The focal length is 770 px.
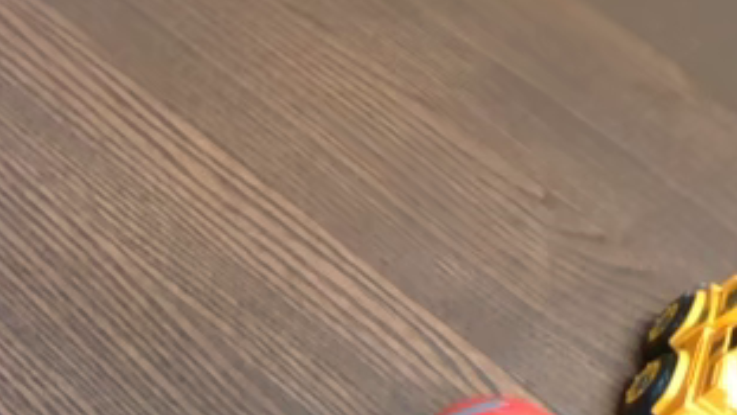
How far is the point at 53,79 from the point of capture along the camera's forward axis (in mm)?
328

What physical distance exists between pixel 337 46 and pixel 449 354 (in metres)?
0.192

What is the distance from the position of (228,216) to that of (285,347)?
0.199ft

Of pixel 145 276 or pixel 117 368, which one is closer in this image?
pixel 117 368

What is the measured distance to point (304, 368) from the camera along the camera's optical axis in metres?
0.273

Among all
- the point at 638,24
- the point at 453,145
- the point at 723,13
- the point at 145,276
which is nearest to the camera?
the point at 145,276

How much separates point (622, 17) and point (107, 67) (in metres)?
0.393

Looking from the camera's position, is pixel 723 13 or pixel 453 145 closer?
pixel 453 145

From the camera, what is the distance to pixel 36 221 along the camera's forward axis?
0.913 feet

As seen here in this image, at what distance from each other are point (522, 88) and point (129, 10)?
0.725ft

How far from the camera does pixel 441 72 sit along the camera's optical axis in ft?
1.444

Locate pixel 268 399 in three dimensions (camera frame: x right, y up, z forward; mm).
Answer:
(-32, -64, 260)

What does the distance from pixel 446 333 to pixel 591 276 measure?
3.81 inches

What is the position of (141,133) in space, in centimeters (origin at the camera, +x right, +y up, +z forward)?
(-8.9, 2.9, 32.4)

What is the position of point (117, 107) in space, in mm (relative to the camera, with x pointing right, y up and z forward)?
(-99, 40, 328)

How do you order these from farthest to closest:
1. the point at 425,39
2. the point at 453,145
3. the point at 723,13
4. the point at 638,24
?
the point at 638,24 → the point at 723,13 → the point at 425,39 → the point at 453,145

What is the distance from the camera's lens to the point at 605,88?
504 mm

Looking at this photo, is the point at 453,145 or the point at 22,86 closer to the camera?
the point at 22,86

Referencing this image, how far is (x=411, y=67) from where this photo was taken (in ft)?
1.418

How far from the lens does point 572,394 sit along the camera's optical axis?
12.09 inches

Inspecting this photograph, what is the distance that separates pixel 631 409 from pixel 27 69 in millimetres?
276

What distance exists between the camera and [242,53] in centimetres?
38.4

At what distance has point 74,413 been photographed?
23.6 centimetres
